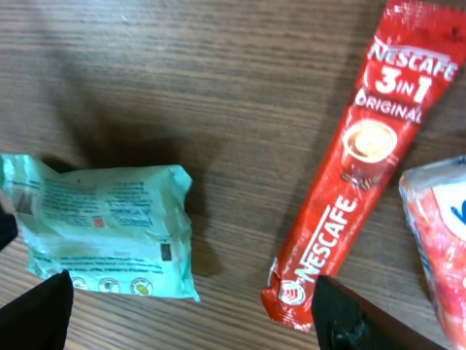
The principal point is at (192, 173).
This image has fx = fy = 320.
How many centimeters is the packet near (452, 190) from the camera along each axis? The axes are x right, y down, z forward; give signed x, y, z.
(9.1, 0.6, 10.9)
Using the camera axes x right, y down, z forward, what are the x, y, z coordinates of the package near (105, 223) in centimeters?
(-4.5, 2.5, 16.2)
